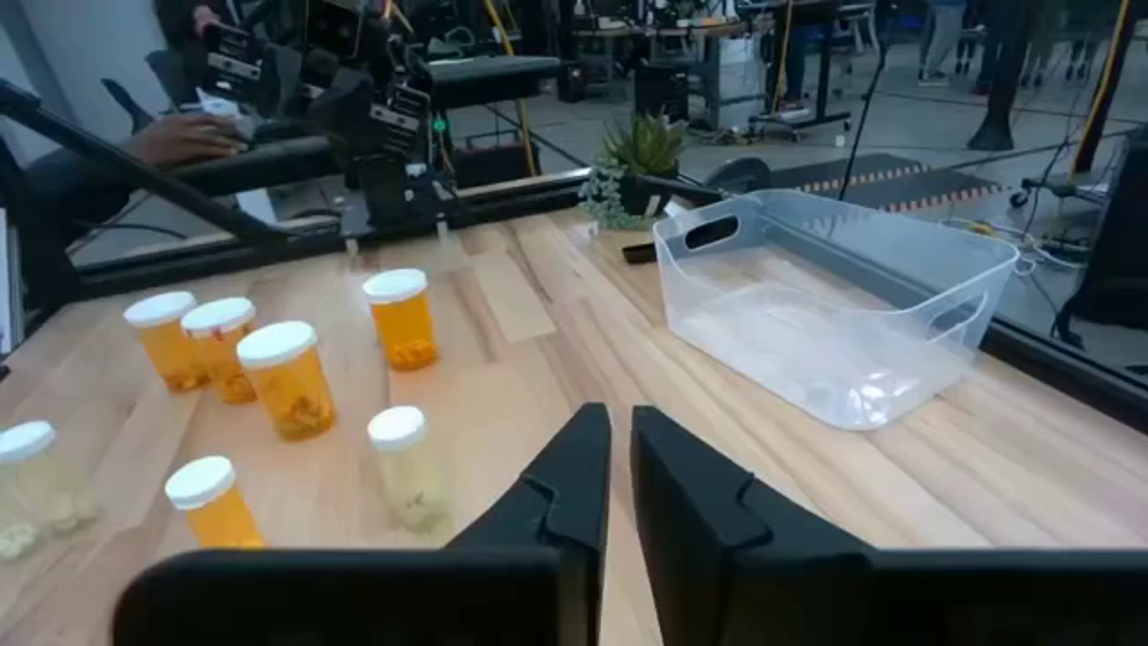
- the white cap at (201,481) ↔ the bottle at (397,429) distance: 3 in
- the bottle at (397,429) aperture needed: 1 in
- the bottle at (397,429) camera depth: 11 in
